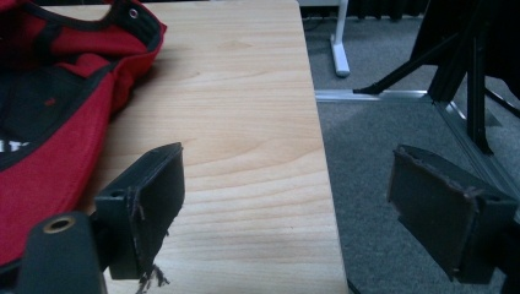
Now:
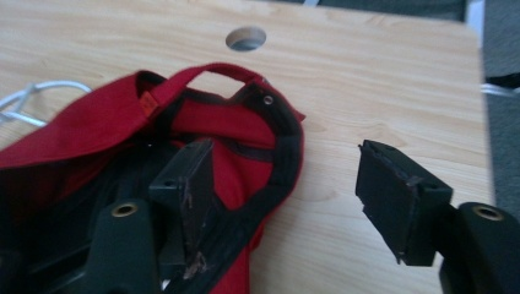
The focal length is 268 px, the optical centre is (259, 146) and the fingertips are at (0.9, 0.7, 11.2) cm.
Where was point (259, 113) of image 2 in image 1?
[129, 30]
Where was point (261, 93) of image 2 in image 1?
[127, 6]
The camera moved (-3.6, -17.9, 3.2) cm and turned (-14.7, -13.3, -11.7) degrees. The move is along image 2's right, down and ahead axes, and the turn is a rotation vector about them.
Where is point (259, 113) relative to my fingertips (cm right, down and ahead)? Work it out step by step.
Match in image 1: (129, 30)
Lens distortion: small
With the camera's turn undone = (129, 30) rotated by (14.7, 13.3, 11.7) degrees = (219, -72)
Disparity in y = -72 - 113 = -185 px
Pixels from centre = -72 - 146 = -218 px
Depth = (focal length * move down - pixels from centre * move ahead) / disparity = (268 * (-17.9) - (-218) * 3.2) / (-185) = (-4797.2 - (-697.6)) / (-185) = -4099.6 / (-185) = 22.2 cm
Right of the camera = (x - centre x) * depth / focal length = (259 - 259) * 22.2 / 268 = 0.0 cm
Down from the camera = (y - centre y) * depth / focal length = (113 - 146) * 22.2 / 268 = -2.7 cm
Offset = (right, down, depth) - fingertips = (0.0, -2.7, 22.2) - (0.9, 0.7, 11.2) = (-0.9, -3.4, 11.0) cm
Between the fingers? no
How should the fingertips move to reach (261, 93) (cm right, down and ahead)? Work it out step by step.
Match in image 1: (127, 6)
Lens distortion: small
With the camera's turn undone = (127, 6) rotated by (14.7, 13.3, 11.7) degrees = (220, -103)
Disparity in y = -103 - 93 = -196 px
Pixels from centre = -103 - 146 = -249 px
Depth = (focal length * move down - pixels from centre * move ahead) / disparity = (268 * (-17.9) - (-249) * 3.2) / (-196) = (-4797.2 - (-796.8)) / (-196) = -4000.4 / (-196) = 20.4 cm
Right of the camera = (x - centre x) * depth / focal length = (261 - 259) * 20.4 / 268 = 0.2 cm
Down from the camera = (y - centre y) * depth / focal length = (93 - 146) * 20.4 / 268 = -4.0 cm
Offset = (right, down, depth) - fingertips = (0.2, -4.0, 20.4) - (0.9, 0.7, 11.2) = (-0.7, -4.7, 9.2) cm
Between the fingers? no
